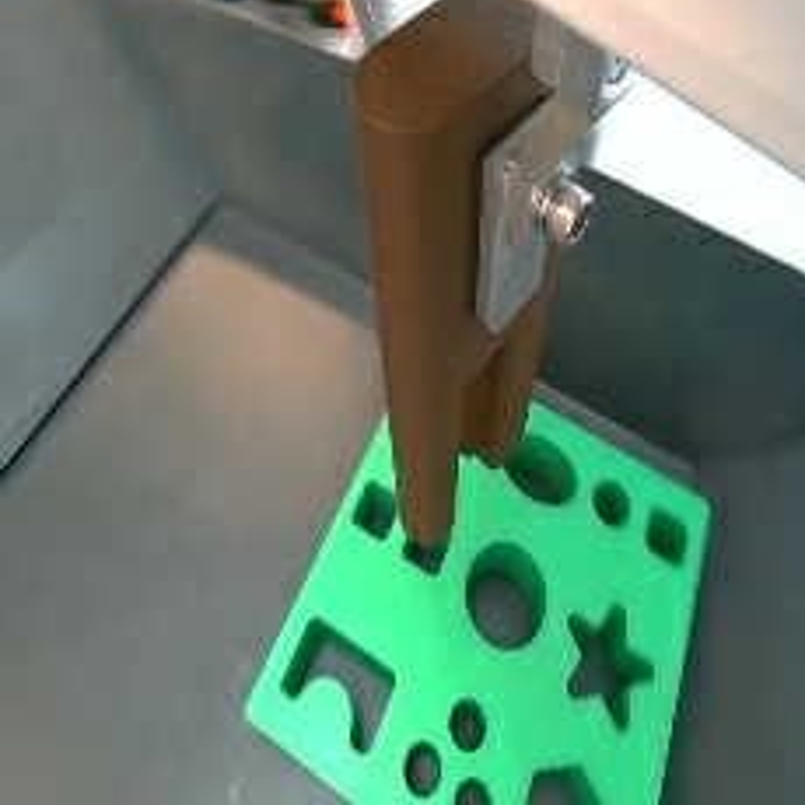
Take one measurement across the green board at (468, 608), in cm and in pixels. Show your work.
True size ≈ 24.1 cm
Opposite edges: (308, 580), (684, 647)
Size in pixels = sqrt((684 - 308)^2 + (647 - 580)^2) = 382 px
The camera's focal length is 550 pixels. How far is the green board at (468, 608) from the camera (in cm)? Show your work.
Distance = focal length * true size / size in pixels = 550 * 24.1 / 382 = 34.7 cm
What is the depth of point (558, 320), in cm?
44.5
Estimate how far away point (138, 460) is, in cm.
43.5
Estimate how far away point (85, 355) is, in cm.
46.7
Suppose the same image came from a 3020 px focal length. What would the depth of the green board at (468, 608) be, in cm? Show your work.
Distance = focal length * true size / size in pixels = 3020 * 24.1 / 382 = 190.5 cm
